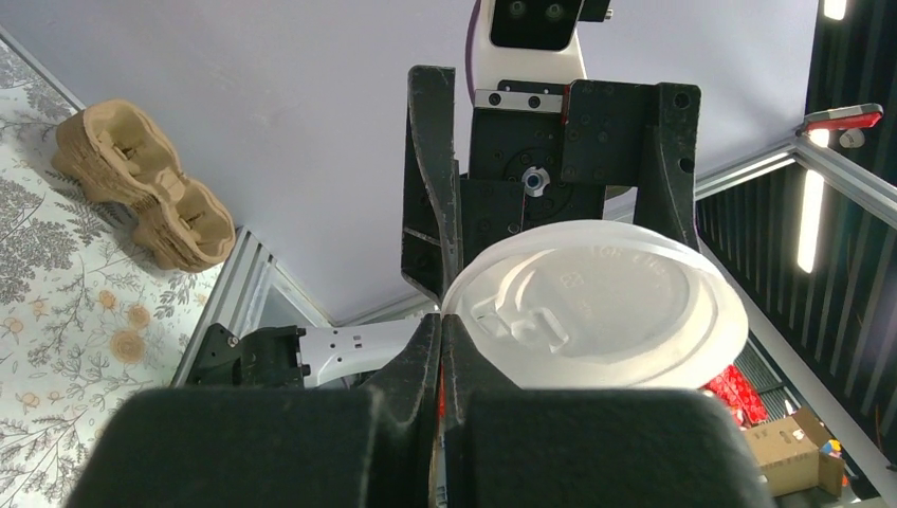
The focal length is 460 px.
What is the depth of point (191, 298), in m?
0.612
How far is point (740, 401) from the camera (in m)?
3.476
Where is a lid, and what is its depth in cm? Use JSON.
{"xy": [596, 307], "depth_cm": 16.3}
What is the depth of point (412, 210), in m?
0.221
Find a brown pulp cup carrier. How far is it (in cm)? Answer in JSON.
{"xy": [176, 198], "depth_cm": 55.1}
